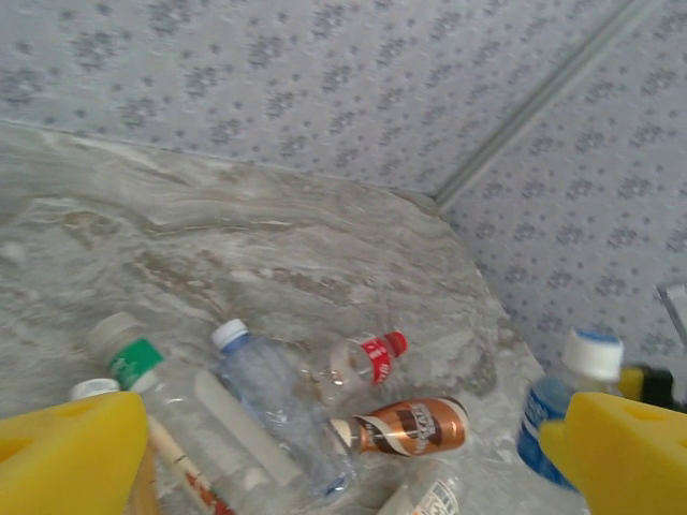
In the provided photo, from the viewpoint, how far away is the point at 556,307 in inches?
31.53

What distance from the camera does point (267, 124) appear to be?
61.2 cm

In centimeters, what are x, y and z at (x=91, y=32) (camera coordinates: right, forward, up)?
(-26.0, 42.1, 22.8)

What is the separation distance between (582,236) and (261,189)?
0.581 meters

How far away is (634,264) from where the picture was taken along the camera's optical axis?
707 millimetres

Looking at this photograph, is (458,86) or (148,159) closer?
(148,159)

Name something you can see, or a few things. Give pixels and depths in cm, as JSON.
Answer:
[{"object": "red-label bottle", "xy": [365, 359], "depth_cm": 44.2}, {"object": "brown-label bottle", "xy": [413, 426], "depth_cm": 42.8}]

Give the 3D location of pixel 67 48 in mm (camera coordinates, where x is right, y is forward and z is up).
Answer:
(-286, 423, 213)

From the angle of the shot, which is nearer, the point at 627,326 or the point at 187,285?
the point at 187,285

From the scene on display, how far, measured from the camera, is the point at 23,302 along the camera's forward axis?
0.344 m

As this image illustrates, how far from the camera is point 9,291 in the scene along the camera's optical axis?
1.124 feet

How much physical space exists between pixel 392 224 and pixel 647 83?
0.484 metres

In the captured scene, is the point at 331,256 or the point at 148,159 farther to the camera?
the point at 331,256

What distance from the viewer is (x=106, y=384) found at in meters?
0.301

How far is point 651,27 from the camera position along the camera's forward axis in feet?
2.264

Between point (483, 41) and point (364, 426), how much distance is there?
59.3 cm

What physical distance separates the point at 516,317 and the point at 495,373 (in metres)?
0.239

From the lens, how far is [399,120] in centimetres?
72.5
